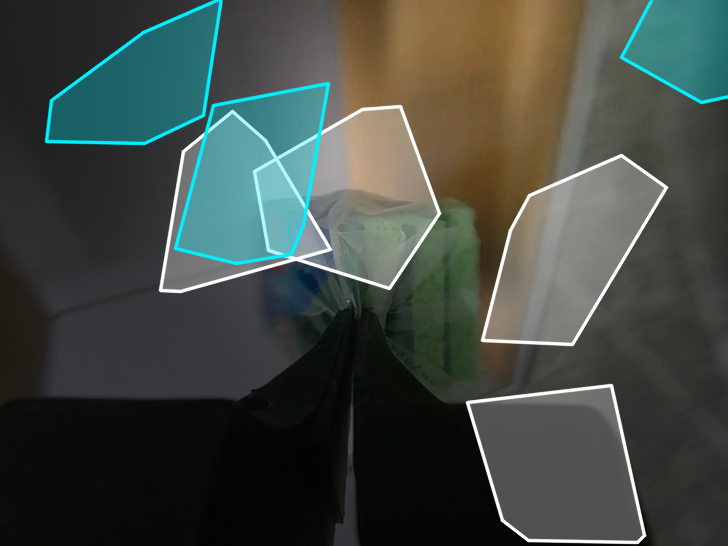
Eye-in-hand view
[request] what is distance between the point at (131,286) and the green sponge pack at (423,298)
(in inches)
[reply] 10.5 in
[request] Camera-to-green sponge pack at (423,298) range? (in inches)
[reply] 6.0 in
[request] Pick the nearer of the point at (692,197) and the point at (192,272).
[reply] the point at (692,197)
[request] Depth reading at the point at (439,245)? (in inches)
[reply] 6.0 in
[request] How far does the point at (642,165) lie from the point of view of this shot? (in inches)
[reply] 5.6 in
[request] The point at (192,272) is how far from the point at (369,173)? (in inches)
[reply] 6.2 in
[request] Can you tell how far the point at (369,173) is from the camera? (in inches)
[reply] 11.9 in
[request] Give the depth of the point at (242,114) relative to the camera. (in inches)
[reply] 11.8 in
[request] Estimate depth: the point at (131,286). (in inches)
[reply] 13.0 in
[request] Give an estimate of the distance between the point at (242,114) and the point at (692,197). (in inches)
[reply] 10.3 in
